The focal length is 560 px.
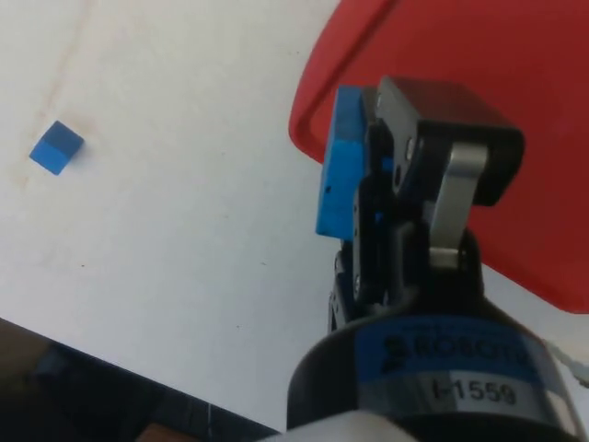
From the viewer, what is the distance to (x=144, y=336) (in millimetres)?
695

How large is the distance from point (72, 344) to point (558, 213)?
1.931ft

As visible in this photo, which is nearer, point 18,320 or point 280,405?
point 18,320

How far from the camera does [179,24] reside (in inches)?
16.68

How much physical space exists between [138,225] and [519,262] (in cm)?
37.5

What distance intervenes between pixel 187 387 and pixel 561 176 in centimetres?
53.4

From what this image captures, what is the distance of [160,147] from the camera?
0.501 m

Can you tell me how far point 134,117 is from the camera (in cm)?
48.3

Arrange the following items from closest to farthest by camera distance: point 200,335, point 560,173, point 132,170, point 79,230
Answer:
point 560,173
point 132,170
point 79,230
point 200,335

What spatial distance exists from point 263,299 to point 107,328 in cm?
21.4

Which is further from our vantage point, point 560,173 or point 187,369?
point 187,369

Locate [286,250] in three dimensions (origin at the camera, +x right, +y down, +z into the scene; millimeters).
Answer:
(-10, 20, 565)

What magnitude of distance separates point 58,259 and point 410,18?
44.6cm

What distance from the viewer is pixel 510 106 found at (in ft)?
1.410

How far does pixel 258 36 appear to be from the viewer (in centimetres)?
42.1

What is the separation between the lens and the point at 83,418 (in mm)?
1621

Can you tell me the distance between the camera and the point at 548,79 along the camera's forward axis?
1.350 ft

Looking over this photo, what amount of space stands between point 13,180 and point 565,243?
525 millimetres

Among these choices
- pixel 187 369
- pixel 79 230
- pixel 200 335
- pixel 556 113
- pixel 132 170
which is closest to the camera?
pixel 556 113

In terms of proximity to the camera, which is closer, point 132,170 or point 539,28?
point 539,28

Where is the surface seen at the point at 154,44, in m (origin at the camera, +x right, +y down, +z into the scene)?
(-0.110, -0.144, 0.437)

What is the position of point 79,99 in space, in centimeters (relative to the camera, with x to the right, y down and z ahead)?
(-18.4, -11.1, 47.9)

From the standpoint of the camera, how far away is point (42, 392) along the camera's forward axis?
155.8 centimetres
